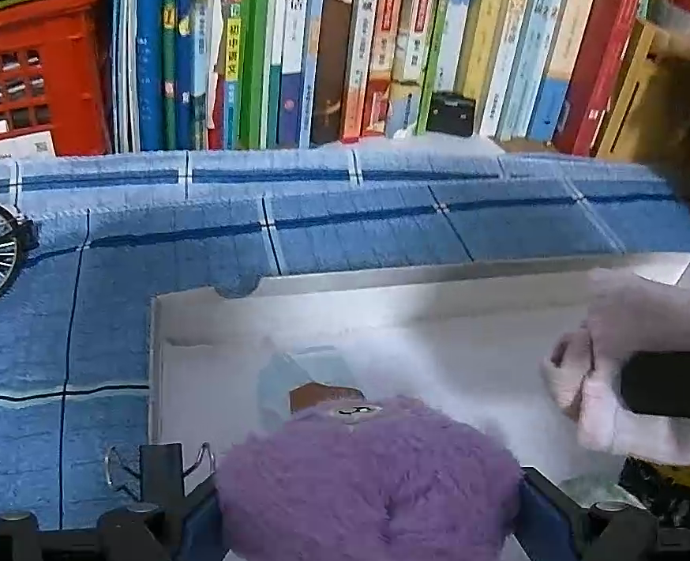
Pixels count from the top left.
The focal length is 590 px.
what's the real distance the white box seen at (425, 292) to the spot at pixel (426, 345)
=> 2.5 centimetres.
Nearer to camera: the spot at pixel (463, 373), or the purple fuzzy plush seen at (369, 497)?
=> The purple fuzzy plush seen at (369, 497).
